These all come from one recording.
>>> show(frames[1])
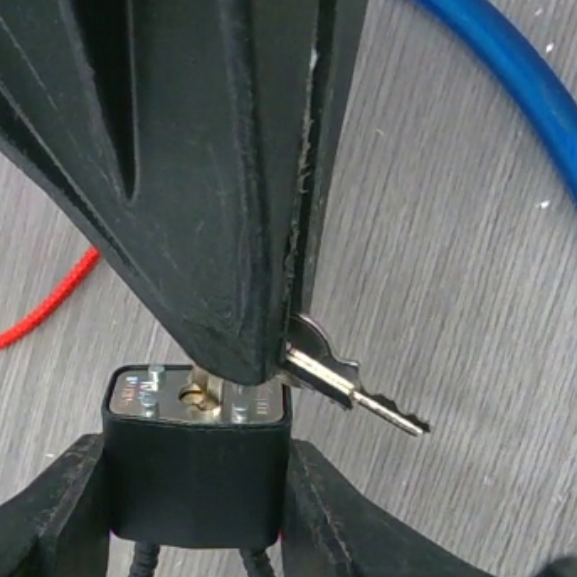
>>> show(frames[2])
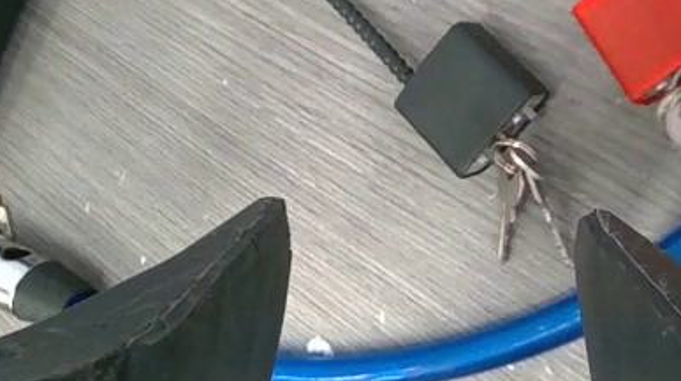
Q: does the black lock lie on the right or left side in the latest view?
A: right
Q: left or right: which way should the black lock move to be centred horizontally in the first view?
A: right
